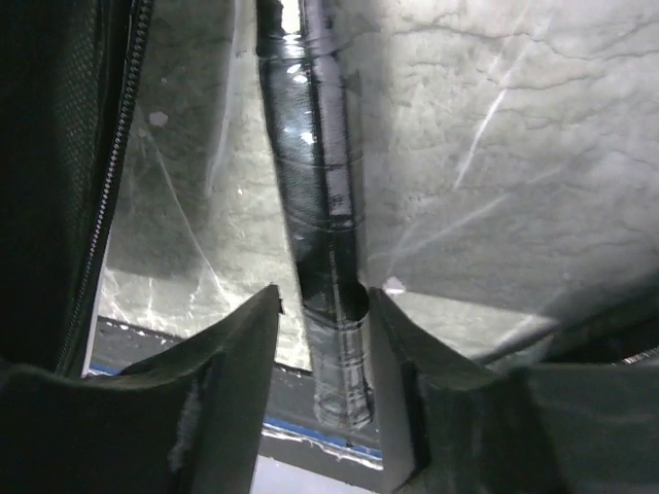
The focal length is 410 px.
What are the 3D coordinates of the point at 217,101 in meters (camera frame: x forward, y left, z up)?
(0.132, 0.039, 0.047)

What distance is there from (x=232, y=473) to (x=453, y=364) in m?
0.052

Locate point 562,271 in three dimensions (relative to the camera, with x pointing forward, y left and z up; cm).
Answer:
(13.0, -7.3, -0.8)

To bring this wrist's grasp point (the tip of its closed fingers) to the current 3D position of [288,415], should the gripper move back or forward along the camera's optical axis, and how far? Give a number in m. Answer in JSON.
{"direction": "forward", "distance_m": 0.100}

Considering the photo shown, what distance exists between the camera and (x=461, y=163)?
11.9 centimetres

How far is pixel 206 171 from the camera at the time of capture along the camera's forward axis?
0.499 ft

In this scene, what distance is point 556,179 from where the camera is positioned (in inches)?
4.43

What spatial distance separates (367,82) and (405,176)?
0.100ft

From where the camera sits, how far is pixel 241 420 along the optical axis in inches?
3.60

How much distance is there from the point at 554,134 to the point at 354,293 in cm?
7.4

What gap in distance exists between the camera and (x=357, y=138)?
12.0 cm

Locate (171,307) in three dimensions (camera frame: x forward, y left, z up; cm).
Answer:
(22.0, 9.0, -3.4)

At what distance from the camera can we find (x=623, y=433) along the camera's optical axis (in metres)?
0.030

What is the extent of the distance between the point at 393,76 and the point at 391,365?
7.6 cm

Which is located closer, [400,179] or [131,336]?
[400,179]

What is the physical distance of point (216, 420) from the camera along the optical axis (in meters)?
0.073

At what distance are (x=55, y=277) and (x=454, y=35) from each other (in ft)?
0.437

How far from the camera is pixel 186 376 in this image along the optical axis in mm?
68

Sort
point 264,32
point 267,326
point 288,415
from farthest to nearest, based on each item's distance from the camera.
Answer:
point 288,415 > point 267,326 > point 264,32

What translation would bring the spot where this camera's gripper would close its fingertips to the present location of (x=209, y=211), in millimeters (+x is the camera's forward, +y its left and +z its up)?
(15, 47, 32)

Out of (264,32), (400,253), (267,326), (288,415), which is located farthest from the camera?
(288,415)

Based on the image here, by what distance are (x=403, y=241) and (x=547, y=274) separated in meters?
0.048

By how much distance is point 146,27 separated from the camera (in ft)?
0.377

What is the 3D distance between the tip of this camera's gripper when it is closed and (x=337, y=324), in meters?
0.014

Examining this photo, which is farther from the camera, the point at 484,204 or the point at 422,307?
the point at 422,307

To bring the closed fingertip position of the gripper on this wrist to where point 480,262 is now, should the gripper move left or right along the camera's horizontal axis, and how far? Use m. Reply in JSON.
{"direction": "right", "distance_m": 0.054}

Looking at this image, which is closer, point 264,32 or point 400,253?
point 264,32
